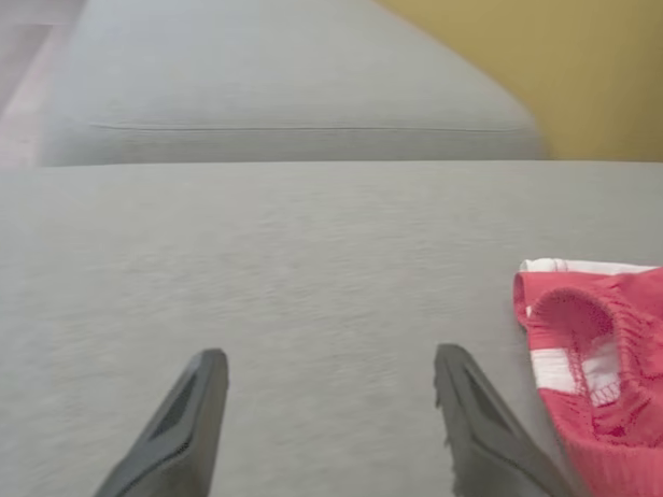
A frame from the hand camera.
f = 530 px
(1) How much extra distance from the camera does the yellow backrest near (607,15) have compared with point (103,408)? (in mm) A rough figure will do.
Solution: 427 millimetres
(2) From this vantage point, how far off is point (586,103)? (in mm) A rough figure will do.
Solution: 628 millimetres
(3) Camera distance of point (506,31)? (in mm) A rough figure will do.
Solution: 776 millimetres
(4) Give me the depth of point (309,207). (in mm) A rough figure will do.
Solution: 304 millimetres
